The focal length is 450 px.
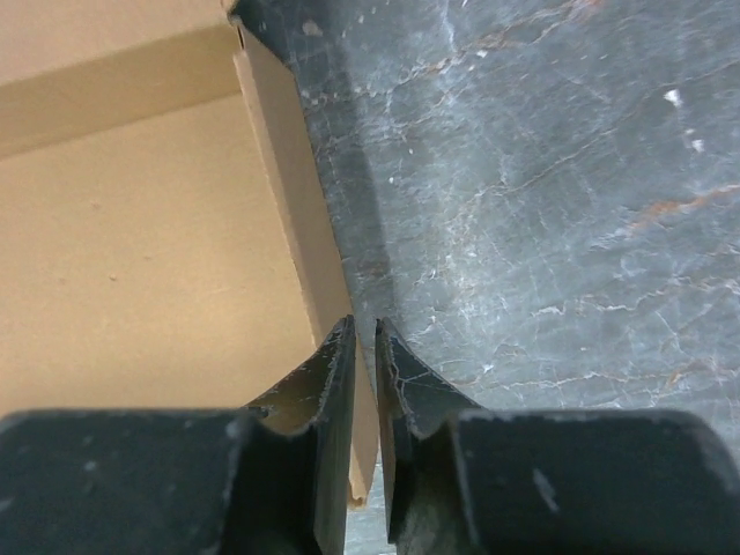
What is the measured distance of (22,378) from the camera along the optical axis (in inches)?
10.07

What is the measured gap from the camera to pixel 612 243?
214 millimetres

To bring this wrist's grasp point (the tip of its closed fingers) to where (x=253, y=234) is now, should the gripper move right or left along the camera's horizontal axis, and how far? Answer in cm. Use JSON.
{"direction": "left", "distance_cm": 5.6}

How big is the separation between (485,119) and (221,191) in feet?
0.42

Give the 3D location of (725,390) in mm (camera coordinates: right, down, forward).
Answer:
(184, 57, 231)

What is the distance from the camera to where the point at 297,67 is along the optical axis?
0.662 ft

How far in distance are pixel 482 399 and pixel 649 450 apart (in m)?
0.22

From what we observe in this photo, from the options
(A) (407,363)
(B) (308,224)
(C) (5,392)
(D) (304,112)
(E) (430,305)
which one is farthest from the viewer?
(C) (5,392)

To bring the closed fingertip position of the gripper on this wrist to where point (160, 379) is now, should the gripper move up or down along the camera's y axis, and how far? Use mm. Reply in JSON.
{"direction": "down", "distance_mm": 39}

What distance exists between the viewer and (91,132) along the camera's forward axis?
0.704 ft

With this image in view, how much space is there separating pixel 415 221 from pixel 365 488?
0.400 ft

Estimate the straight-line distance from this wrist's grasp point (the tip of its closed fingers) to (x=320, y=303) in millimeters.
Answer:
34

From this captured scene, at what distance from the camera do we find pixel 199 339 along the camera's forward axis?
0.791ft

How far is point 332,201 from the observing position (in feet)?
0.71

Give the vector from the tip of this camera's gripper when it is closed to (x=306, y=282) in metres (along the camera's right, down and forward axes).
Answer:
(-0.021, -0.015, 0.017)

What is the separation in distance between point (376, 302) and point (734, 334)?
0.18 m

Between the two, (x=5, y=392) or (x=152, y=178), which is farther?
(x=5, y=392)

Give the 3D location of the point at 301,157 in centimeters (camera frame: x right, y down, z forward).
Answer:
(-2.9, -5.1, 18.9)

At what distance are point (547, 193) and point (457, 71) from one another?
69mm

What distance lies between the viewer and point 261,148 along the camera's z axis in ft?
0.50

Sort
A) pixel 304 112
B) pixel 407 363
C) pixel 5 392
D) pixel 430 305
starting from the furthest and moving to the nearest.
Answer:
1. pixel 5 392
2. pixel 430 305
3. pixel 304 112
4. pixel 407 363

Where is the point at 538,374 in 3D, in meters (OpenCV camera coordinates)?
(0.088, 0.050, 0.235)

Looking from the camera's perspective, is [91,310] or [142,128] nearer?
[142,128]

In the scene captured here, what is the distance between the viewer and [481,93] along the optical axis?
0.654 feet

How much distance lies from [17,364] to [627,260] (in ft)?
1.09

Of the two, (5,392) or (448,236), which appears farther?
(5,392)

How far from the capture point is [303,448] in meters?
0.05
